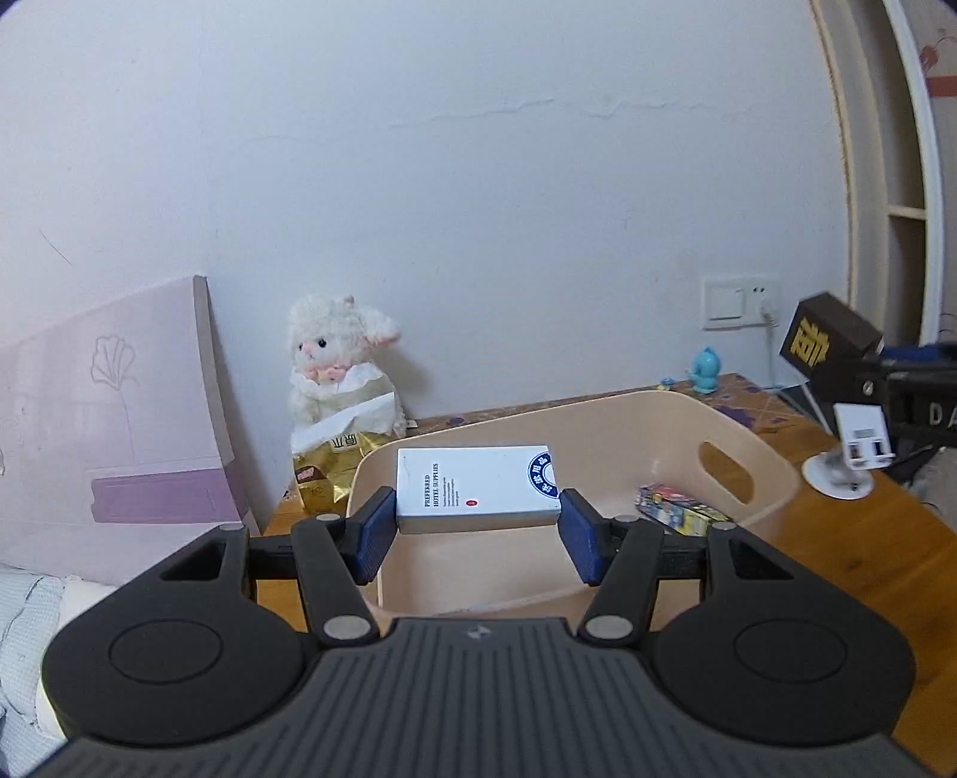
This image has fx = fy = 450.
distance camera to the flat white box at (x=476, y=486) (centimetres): 14.4
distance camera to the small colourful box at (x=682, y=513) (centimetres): 34.8
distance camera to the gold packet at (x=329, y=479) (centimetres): 43.5
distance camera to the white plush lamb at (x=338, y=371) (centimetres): 52.9
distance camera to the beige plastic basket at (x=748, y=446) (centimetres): 29.2
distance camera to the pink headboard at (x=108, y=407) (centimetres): 55.0
